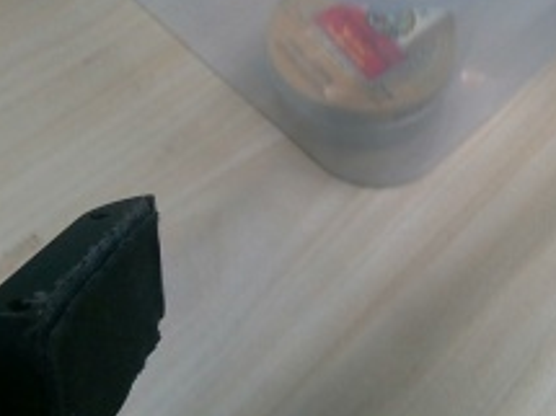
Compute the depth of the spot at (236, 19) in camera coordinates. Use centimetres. Approximately 24.2 centimetres.
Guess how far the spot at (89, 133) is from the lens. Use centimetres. Depth: 22.2 centimetres.
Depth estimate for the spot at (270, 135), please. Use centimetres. 21.4 centimetres.
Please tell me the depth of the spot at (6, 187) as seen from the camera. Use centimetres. About 21.5 centimetres.
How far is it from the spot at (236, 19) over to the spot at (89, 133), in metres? Estimated: 0.078 metres.
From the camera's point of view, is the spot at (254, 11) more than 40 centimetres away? no
